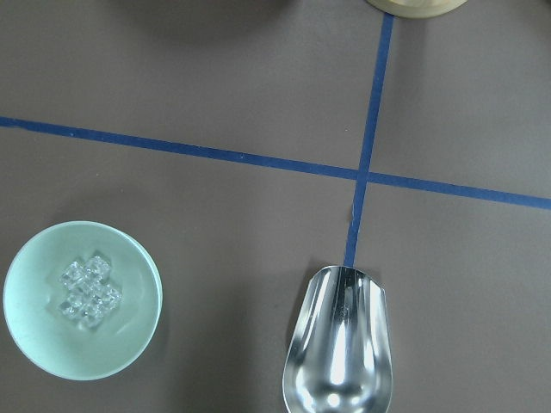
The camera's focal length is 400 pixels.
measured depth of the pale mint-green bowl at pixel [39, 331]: 369 millimetres.
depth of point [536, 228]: 379 millimetres.
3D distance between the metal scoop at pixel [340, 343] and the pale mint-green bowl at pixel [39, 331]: 279 millimetres.
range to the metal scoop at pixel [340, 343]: 360 millimetres.
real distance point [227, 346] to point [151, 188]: 170 millimetres.
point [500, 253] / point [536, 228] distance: 42 millimetres.
